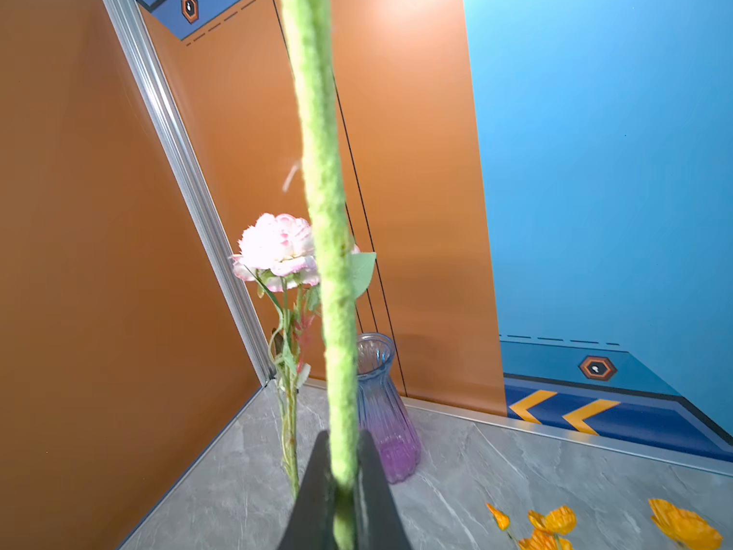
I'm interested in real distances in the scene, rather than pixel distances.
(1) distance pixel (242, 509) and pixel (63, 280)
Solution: The distance is about 491 mm.
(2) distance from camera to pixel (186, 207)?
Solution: I'd estimate 729 mm.
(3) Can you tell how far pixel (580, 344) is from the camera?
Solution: Maybe 534 mm.
